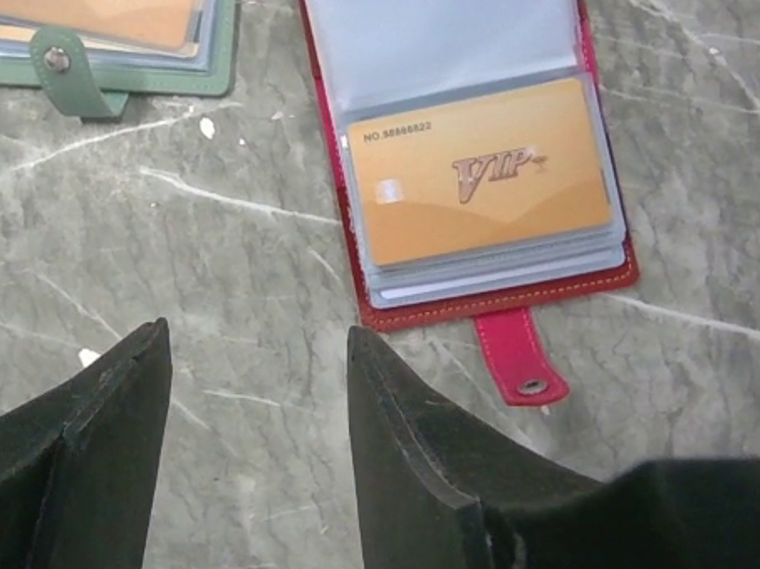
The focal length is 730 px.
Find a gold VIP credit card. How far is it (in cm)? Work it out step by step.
Location: (478, 167)
Endpoints: (361, 199), (597, 149)
Size in pixels = sqrt((597 - 361)^2 + (199 - 149)^2) = 241 px
Real size ≈ 8.6 cm
Depth = focal length * real size / size in pixels = 730 * 8.6 / 241 = 26.0 cm
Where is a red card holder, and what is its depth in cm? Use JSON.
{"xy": [512, 351], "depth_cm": 27.1}
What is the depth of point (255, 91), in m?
0.292
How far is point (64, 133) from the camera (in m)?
0.302
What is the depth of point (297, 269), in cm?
29.0
